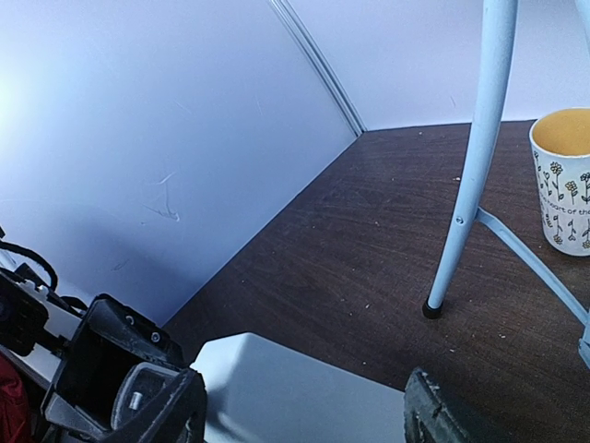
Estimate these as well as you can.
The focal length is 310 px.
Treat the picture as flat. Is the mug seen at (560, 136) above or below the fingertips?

above

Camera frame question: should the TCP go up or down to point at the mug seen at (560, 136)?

up

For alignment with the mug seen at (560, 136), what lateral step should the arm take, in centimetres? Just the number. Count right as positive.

24.8

